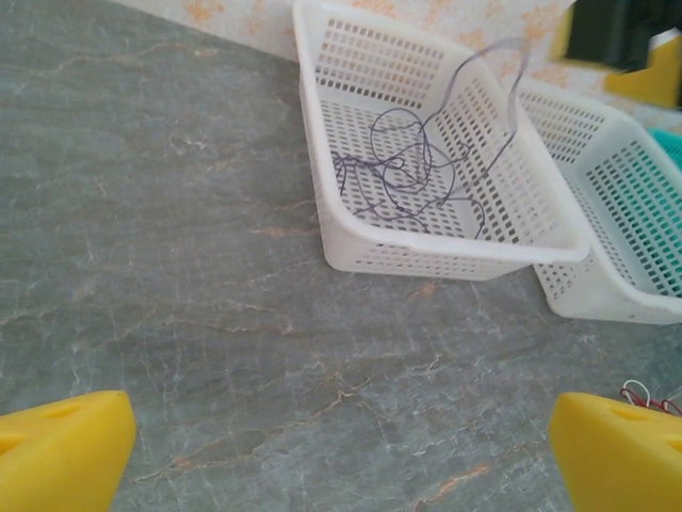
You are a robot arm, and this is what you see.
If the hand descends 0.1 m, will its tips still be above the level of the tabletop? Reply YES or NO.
YES

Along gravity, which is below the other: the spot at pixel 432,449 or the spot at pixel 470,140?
spot at pixel 432,449

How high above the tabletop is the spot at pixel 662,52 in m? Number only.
0.240

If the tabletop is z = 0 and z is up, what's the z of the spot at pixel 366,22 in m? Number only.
0.098

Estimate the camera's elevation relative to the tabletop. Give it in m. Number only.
0.310

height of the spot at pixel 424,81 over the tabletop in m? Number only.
0.053

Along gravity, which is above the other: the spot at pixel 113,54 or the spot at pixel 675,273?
spot at pixel 675,273

